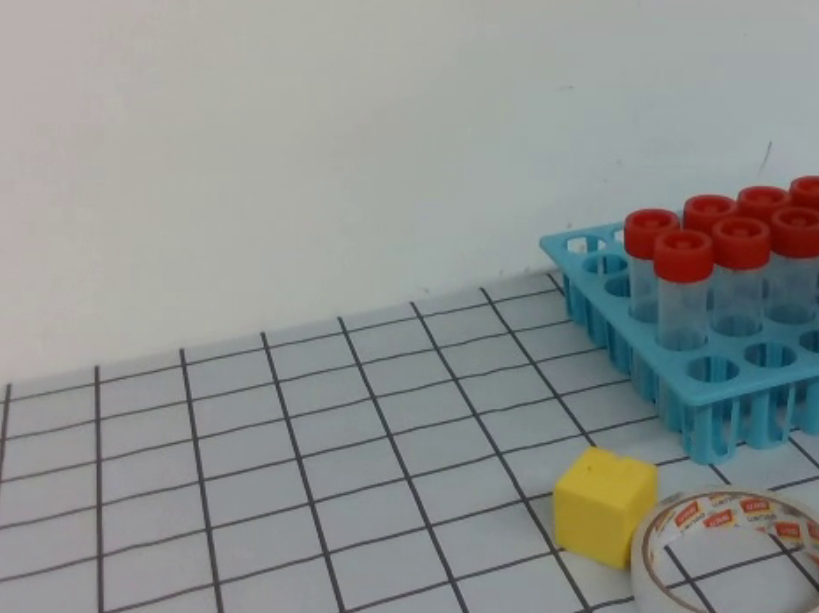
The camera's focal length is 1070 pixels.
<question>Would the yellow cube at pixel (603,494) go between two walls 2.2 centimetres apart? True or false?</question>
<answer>False</answer>
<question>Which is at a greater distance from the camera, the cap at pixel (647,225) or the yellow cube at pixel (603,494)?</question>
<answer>The cap is further away.</answer>
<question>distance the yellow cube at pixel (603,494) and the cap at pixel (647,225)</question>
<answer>Around 0.157 metres.</answer>
